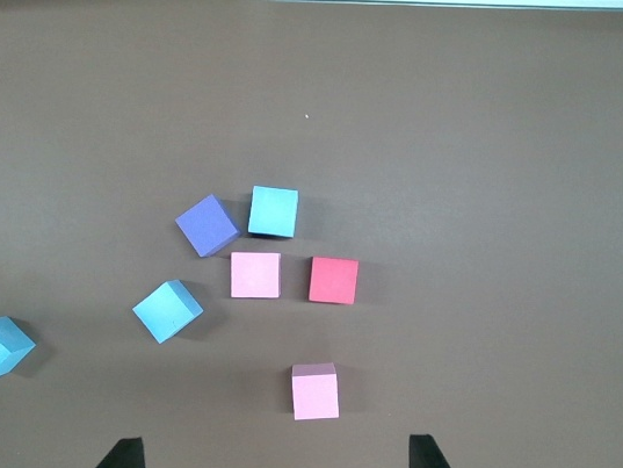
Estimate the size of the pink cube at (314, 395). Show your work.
True size ~ 7.2 cm
Endpoints: (313, 365), (316, 418)
Size in pixels = sqrt((316 - 313)**2 + (418 - 365)**2) = 53 px
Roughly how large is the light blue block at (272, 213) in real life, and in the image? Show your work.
True size ~ 6.3 cm
Endpoints: (270, 235), (276, 188)
Size in pixels = sqrt((276 - 270)**2 + (235 - 188)**2) = 47 px
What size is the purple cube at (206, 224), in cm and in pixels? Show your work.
True size ~ 6.6 cm
Endpoints: (193, 205), (222, 246)
Size in pixels = sqrt((222 - 193)**2 + (246 - 205)**2) = 50 px
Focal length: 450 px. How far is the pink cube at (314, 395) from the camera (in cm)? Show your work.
Depth = focal length * true size / size in pixels = 450 * 7.2 / 53 = 61.1 cm
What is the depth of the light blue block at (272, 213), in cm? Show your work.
Depth = focal length * true size / size in pixels = 450 * 6.3 / 47 = 60.3 cm
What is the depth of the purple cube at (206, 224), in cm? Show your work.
Depth = focal length * true size / size in pixels = 450 * 6.6 / 50 = 59.4 cm
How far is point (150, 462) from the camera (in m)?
0.673
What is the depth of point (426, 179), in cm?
64.7
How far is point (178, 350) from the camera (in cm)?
66.4
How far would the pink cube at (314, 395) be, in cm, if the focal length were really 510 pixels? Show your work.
Depth = focal length * true size / size in pixels = 510 * 7.2 / 53 = 69.3 cm
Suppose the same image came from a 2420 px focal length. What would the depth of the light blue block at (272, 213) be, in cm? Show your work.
Depth = focal length * true size / size in pixels = 2420 * 6.3 / 47 = 324.4 cm
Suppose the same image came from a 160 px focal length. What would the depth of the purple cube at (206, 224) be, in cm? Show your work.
Depth = focal length * true size / size in pixels = 160 * 6.6 / 50 = 21.1 cm
